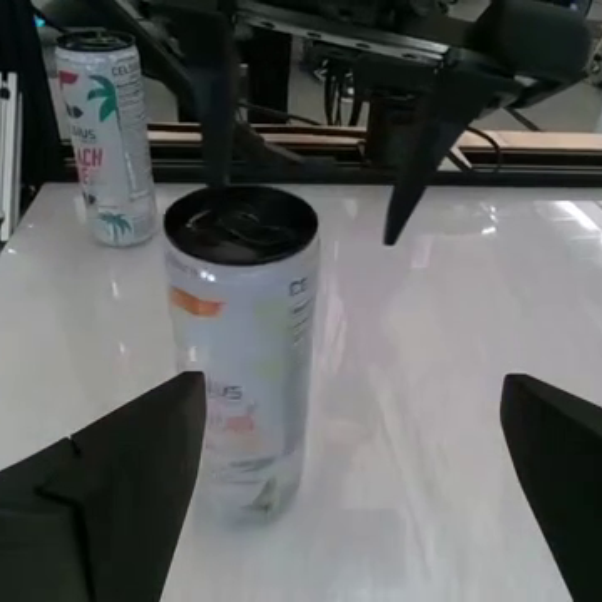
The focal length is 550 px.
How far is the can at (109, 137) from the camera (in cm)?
40.1
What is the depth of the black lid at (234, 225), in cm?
18.5
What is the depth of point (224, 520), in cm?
27.7
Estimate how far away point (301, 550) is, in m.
0.267
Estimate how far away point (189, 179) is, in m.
0.573
